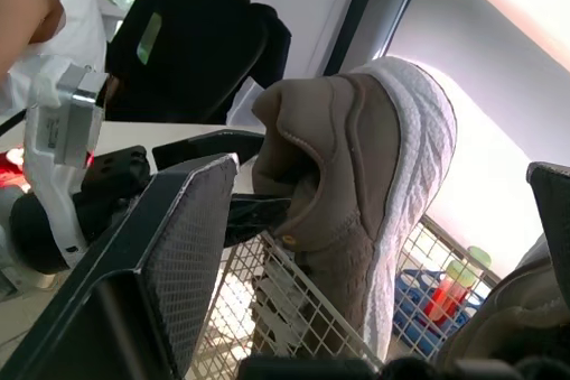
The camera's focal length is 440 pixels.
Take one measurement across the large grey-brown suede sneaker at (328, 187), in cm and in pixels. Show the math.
True size ≈ 11.4 cm
Opposite edges: (255, 163), (418, 218)
Size in pixels = √((418 - 255)² + (218 - 163)²) = 172 px
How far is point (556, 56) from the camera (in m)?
0.894
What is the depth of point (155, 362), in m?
0.067
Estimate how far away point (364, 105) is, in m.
0.253
